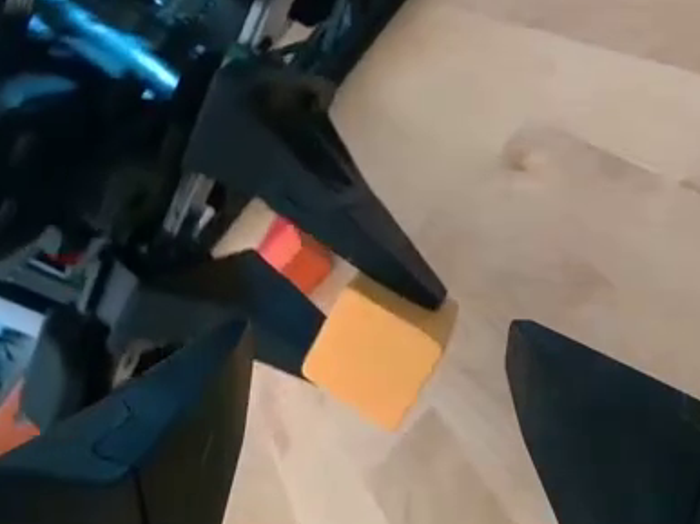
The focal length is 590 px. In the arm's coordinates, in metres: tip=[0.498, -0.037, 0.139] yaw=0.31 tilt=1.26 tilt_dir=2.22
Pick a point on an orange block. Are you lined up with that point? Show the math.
Orange block: at (376, 354)
Going straight down, the gripper lands at: (692, 522)
Gap right in the image ≈ -0.023 m
Gap up in the image ≈ 0.020 m
Image right, in the arm's axes = (cos(yaw), sin(yaw)) = (cos(0.31), sin(0.31)) = (0.952, 0.305)
Image up, in the arm's axes = (-sin(yaw), cos(yaw)) = (-0.305, 0.952)
Move = gap right × image right + gap up × image up = -0.023 × (0.952, 0.305) + 0.020 × (-0.305, 0.952) = (-0.028, 0.012) m
Goal = tip + move = (0.498, -0.037) + (-0.028, 0.012) = (0.470, -0.025) m
Distance to move = √((-0.028)² + 0.012²) = 0.030 m
Lined up (within 0.02 m)? 0.030 ≥ 0.02, so no
